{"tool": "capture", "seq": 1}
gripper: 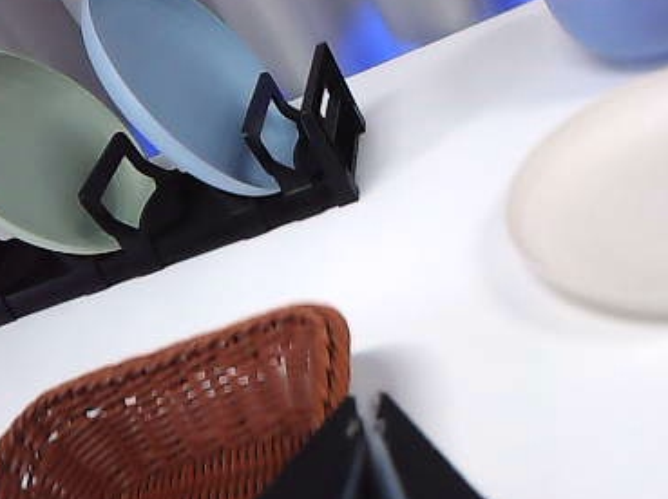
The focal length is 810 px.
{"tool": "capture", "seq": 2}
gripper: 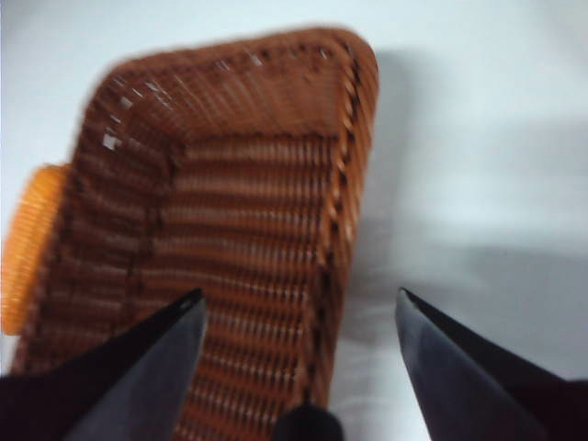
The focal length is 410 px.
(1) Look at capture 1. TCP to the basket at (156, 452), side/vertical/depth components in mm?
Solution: 113 left, 184 down and 257 forward
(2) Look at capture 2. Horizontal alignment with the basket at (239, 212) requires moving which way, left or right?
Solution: left
